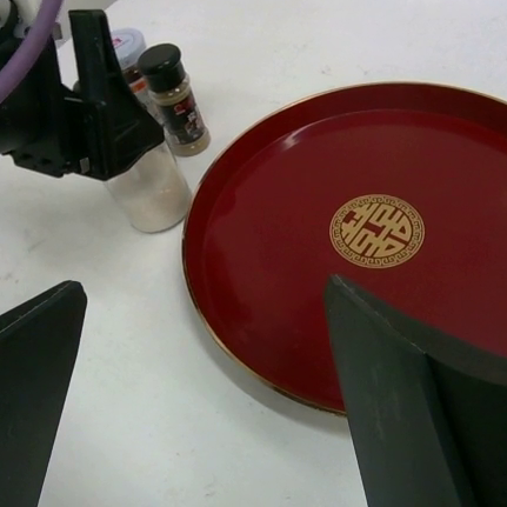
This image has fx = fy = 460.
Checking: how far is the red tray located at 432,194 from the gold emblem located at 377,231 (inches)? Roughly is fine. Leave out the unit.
2
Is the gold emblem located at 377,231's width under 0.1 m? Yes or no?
Yes.
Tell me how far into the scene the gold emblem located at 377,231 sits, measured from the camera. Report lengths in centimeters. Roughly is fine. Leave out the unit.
36
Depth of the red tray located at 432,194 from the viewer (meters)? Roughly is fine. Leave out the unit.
0.37
